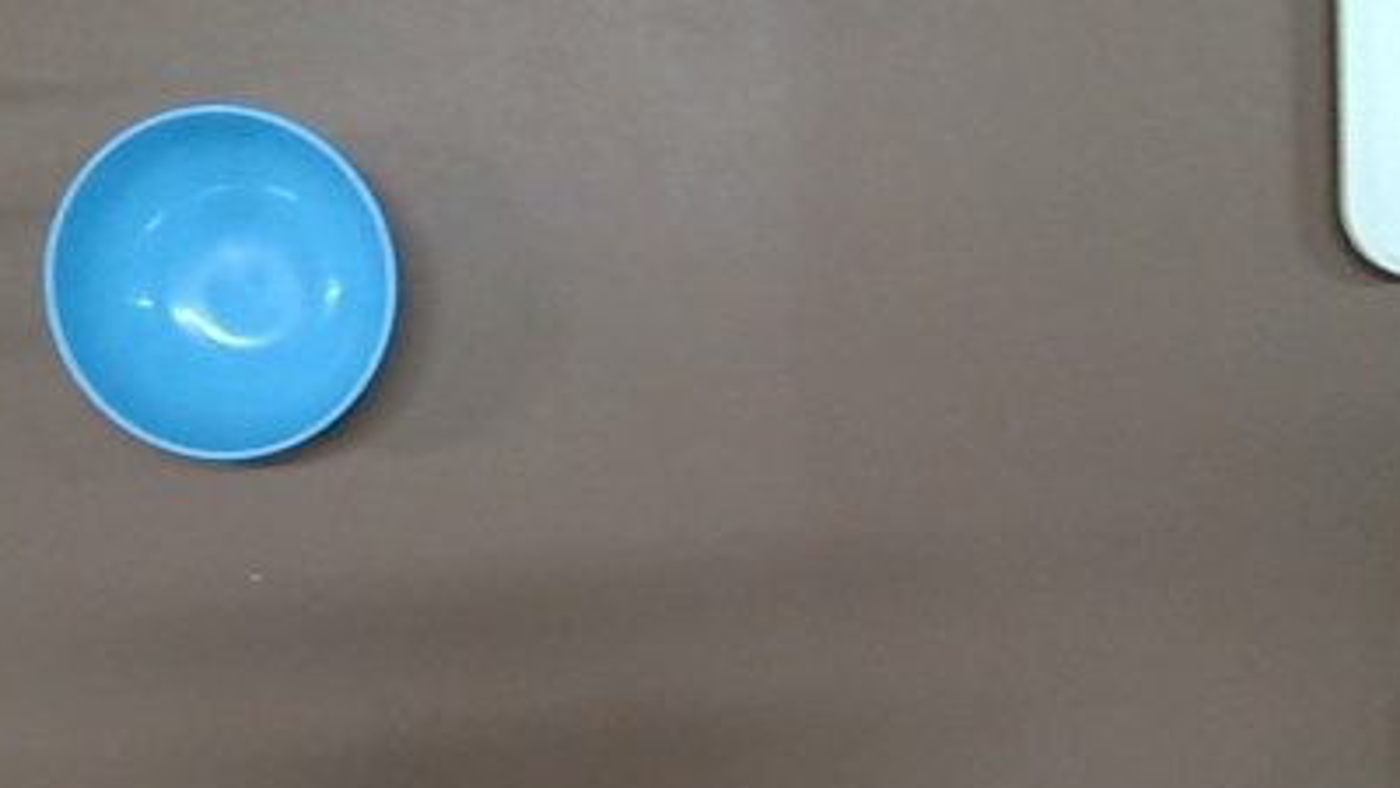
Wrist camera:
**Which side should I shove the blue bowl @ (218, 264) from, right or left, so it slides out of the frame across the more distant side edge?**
left

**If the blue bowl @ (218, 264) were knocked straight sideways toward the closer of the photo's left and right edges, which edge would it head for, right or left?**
left

